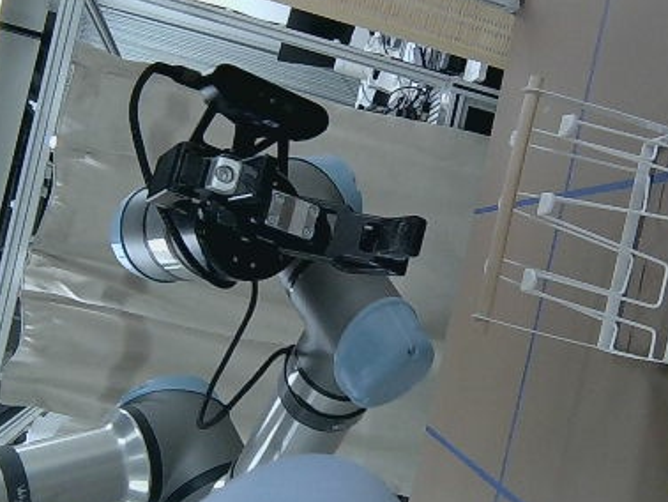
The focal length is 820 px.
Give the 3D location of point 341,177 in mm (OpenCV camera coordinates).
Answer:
(7, -60, 672)

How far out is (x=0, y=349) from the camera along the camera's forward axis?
5.678ft

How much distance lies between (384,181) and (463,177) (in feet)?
0.627

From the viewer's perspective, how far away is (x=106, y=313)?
5.799 ft

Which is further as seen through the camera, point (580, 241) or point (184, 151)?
point (580, 241)

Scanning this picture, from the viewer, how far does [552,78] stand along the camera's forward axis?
4.008ft

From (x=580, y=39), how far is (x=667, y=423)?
623 mm

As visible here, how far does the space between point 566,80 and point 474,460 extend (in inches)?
22.28

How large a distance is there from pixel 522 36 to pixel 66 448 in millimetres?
1043

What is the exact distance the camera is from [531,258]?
1.140m

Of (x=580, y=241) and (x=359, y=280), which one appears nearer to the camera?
(x=359, y=280)

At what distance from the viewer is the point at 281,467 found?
184 mm

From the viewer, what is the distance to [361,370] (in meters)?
0.633

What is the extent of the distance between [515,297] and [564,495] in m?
0.354

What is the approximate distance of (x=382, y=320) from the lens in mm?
635

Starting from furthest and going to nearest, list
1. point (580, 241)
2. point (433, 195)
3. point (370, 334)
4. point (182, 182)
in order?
point (433, 195) → point (580, 241) → point (370, 334) → point (182, 182)

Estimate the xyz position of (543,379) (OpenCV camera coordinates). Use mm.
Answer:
(263, 161, 1004)

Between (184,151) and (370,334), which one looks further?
(370,334)

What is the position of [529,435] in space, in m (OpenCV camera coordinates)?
(0.246, 0.233, 1.006)

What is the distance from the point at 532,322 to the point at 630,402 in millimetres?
293

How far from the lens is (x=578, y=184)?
1.036 meters

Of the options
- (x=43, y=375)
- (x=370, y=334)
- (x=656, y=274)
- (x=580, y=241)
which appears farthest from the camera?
(x=43, y=375)

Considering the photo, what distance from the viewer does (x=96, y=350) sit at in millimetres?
1760
